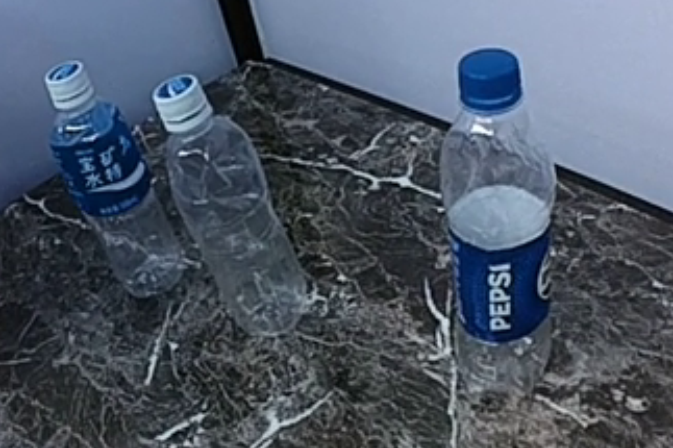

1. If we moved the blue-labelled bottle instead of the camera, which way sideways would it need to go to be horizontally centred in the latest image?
Right.
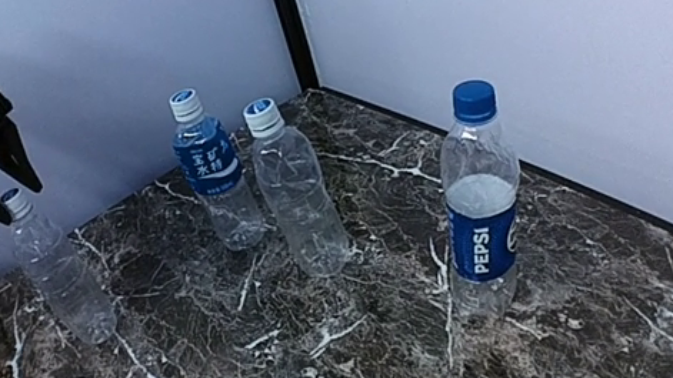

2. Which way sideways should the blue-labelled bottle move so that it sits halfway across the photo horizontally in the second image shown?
Right.
